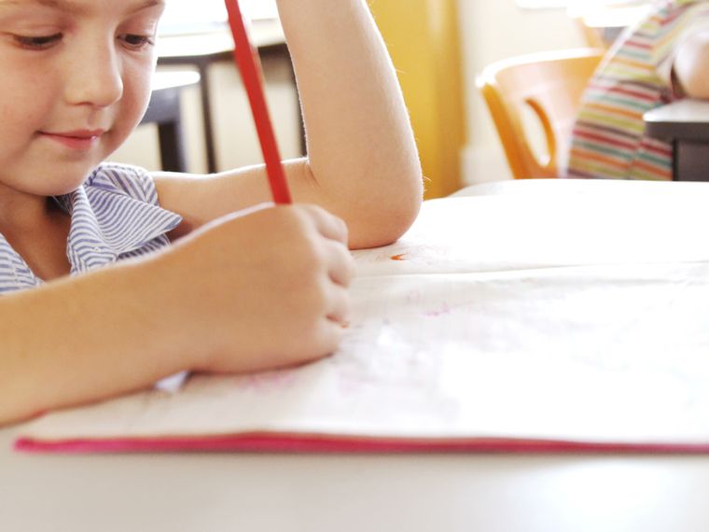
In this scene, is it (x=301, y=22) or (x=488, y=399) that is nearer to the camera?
(x=488, y=399)

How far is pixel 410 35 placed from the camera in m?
3.66

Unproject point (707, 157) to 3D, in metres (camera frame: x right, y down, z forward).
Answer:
(0.45, -0.14, 1.26)

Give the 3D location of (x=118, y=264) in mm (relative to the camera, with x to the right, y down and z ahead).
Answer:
(-122, -1, 491)

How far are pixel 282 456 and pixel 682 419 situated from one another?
0.16m

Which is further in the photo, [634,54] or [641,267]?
[634,54]

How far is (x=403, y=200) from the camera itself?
838mm

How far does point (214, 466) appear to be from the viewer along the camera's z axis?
382mm

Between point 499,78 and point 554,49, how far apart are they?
2119 mm

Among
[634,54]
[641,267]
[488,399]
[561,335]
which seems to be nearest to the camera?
[488,399]

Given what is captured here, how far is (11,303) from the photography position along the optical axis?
0.47m

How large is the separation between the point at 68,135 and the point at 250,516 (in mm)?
484

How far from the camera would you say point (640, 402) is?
409 millimetres

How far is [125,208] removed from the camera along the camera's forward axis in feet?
2.85

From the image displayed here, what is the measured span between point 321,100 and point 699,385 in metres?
0.50

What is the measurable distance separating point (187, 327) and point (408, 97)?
3362 mm

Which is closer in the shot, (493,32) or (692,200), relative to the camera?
(692,200)

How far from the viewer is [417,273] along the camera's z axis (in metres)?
0.66

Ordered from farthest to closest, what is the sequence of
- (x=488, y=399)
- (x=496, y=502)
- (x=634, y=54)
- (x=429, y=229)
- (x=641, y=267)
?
1. (x=634, y=54)
2. (x=429, y=229)
3. (x=641, y=267)
4. (x=488, y=399)
5. (x=496, y=502)

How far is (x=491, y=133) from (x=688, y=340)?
3.57 meters

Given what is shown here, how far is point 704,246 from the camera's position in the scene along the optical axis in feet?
2.23

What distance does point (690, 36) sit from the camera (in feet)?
5.55

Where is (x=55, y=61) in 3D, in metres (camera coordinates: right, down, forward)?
(-0.22, -0.15, 0.69)
